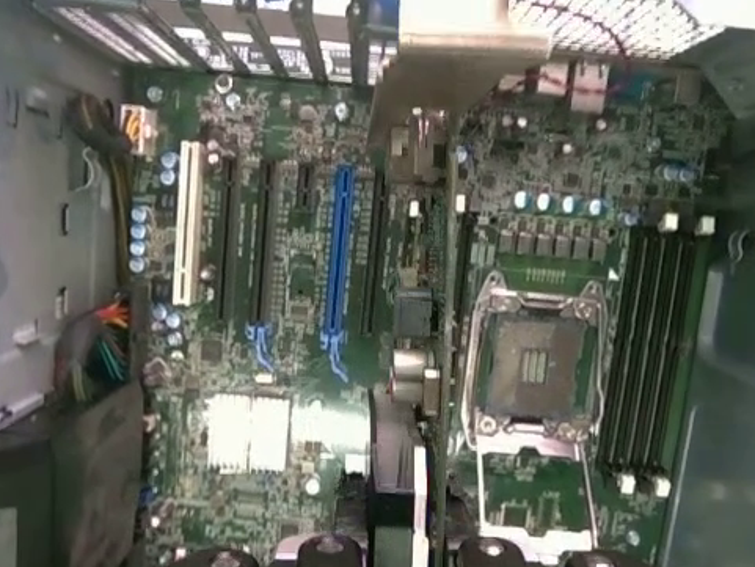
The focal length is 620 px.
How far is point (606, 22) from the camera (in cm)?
23.9
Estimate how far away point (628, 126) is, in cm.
33.4
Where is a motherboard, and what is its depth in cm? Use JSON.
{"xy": [292, 250], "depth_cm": 34.1}
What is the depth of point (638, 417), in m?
0.355
